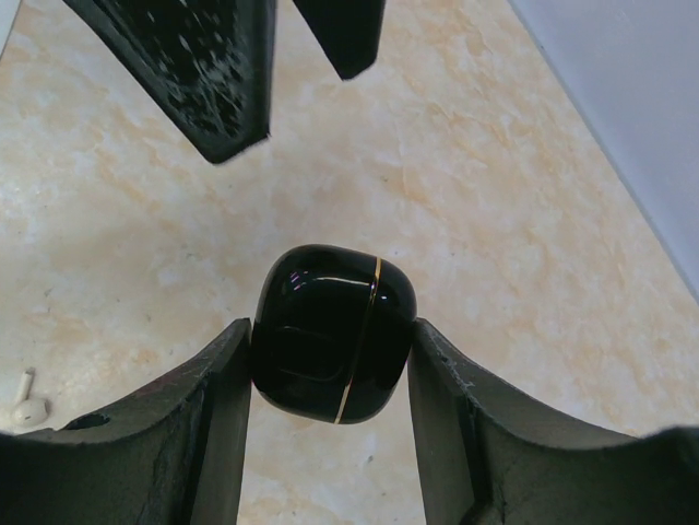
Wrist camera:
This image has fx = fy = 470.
1. Roughly how far is the point at <447, 286> from the point at <551, 438> in the actual scene? Tell me briefly.
The 3D distance between the point at <447, 286> and the point at <551, 438> comes to 340 millimetres.
2. Work out how far the point at <69, 158> is from the camera's viewpoint. Tell me briefly.
The distance from the camera to the point at <69, 158> is 317 millimetres.
3. distance from camera to the point at <573, 388>? Tell me briefly.
Measured from the camera, the point at <573, 388> is 418 millimetres away.
4. Can you tell how far the point at <580, 281> is from the camera? Tell me briefly.
The z-distance from the camera to the point at <580, 281> is 454 millimetres.
